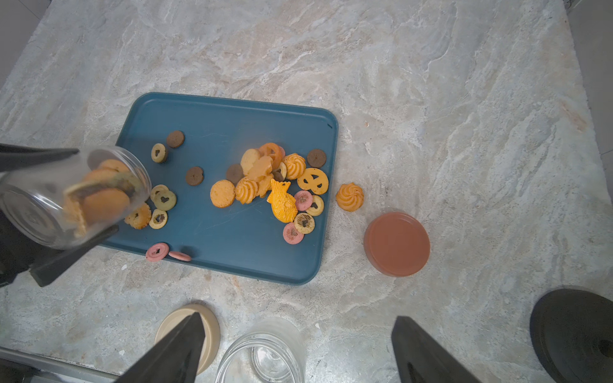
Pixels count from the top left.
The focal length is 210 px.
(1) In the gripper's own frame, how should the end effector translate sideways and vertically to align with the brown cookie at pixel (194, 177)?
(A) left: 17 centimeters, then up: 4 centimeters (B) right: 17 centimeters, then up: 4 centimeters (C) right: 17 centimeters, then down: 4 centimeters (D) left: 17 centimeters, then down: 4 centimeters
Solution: D
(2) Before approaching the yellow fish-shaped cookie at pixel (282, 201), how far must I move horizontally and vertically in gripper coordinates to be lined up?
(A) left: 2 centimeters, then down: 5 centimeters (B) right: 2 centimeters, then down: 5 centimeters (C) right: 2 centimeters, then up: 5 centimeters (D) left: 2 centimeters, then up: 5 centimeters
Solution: A
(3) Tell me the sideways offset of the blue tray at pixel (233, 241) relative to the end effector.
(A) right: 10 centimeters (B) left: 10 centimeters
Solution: B
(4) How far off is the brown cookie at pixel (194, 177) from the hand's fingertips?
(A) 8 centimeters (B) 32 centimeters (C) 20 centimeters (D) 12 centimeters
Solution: B
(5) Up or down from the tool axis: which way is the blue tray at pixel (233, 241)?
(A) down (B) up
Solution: A
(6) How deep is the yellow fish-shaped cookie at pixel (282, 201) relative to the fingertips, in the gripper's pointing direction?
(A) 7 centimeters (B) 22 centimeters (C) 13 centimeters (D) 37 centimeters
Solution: B
